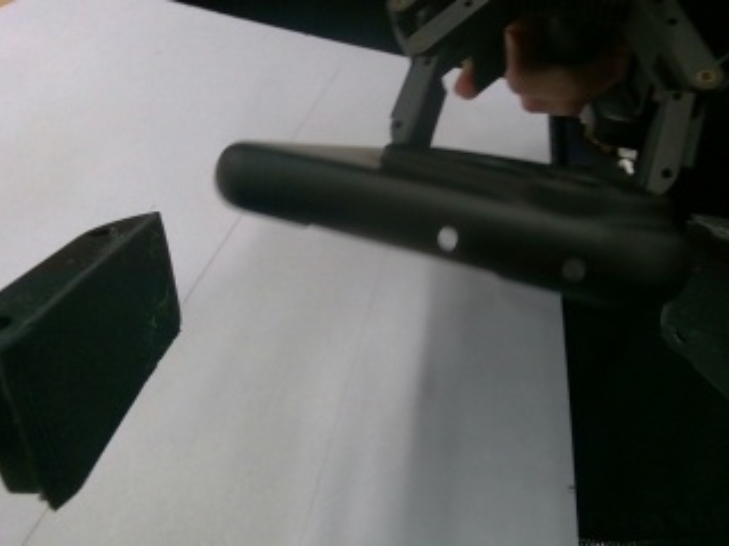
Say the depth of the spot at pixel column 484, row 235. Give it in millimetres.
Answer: 66 millimetres
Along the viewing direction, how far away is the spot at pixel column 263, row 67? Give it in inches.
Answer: 17.6 inches
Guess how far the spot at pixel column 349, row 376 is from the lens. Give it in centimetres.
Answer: 24.0 centimetres
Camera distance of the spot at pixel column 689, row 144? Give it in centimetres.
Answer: 14.8 centimetres
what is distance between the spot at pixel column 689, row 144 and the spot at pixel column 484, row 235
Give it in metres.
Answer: 0.123 metres
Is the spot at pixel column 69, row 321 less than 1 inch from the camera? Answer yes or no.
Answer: no
